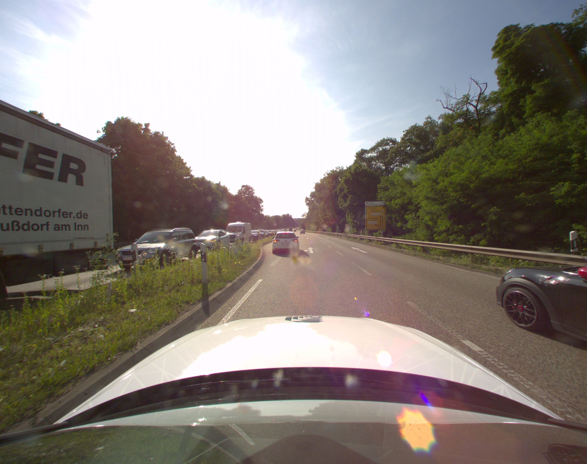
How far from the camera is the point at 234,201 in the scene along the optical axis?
231ft

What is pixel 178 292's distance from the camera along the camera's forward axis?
498 cm

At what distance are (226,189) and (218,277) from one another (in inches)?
2295

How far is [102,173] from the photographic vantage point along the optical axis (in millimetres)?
6661

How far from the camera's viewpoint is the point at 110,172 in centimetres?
698

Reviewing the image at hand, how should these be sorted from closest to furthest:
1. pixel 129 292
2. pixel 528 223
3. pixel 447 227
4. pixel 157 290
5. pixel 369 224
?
1. pixel 129 292
2. pixel 157 290
3. pixel 528 223
4. pixel 447 227
5. pixel 369 224

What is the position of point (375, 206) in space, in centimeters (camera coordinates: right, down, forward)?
(1040, -320, 2813)

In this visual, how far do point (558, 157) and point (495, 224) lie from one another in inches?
190

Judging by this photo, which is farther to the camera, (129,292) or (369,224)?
(369,224)

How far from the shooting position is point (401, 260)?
413 inches

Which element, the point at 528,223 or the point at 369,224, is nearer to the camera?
the point at 528,223

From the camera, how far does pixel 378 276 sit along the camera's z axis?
7090 millimetres

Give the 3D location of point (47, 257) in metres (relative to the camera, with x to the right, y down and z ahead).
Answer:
(-5.47, 0.56, 5.23)

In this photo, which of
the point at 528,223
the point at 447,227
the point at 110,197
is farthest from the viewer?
the point at 447,227

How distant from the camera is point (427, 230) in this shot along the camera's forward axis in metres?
17.1

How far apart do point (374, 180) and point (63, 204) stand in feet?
129

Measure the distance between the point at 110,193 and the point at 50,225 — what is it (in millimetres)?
1944

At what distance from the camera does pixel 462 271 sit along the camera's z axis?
767 cm

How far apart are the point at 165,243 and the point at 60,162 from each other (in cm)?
484

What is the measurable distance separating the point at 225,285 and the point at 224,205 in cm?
5635

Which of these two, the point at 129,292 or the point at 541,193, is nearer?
the point at 129,292

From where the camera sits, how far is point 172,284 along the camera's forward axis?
216 inches

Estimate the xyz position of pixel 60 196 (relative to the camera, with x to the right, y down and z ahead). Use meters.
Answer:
(-5.43, -0.83, 5.46)
